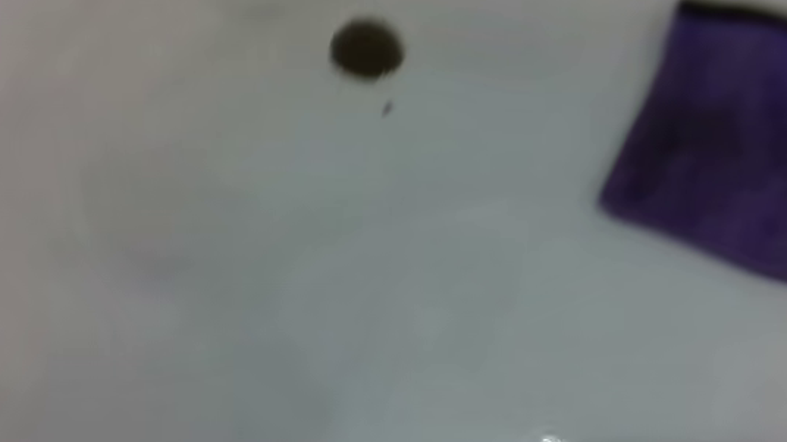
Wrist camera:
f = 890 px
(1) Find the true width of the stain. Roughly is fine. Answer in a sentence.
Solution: It measures about 38mm.
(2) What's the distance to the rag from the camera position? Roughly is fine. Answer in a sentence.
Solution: That's 431mm.
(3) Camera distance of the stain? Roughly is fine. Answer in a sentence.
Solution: The camera is 474mm from the stain.
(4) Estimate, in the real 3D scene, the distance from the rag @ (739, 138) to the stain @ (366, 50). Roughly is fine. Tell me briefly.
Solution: Around 194mm, point to point.
